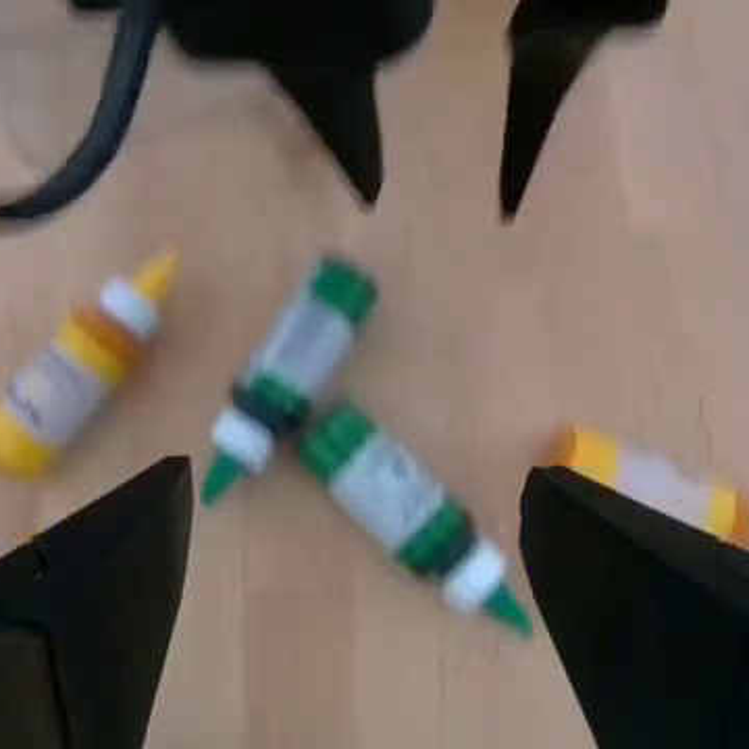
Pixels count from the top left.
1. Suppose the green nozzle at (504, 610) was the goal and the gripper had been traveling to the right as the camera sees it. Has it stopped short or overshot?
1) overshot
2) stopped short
2
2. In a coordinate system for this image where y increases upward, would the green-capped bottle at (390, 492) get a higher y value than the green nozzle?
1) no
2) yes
2
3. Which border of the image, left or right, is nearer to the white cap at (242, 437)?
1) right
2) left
2
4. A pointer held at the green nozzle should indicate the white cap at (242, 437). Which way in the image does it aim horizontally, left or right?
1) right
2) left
2
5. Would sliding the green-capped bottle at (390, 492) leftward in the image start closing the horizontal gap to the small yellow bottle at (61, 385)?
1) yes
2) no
1
